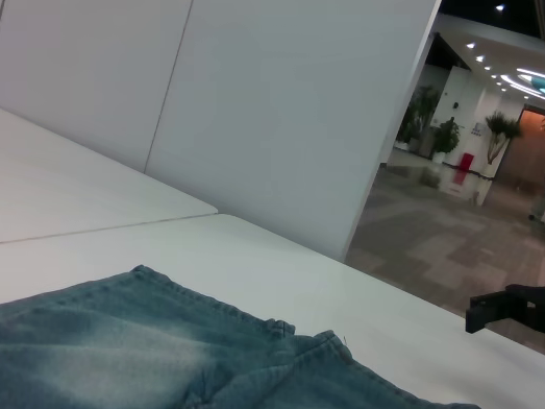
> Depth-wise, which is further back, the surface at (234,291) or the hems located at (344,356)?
That's the surface at (234,291).
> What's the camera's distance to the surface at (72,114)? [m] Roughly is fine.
About 1.20 m from the camera.
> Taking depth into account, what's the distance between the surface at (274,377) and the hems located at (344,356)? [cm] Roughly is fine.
Approximately 14 cm.
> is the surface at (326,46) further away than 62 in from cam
nope
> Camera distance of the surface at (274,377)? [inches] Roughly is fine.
The surface at (274,377) sits about 19 in away.
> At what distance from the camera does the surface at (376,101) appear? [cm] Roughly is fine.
Its depth is about 96 cm.
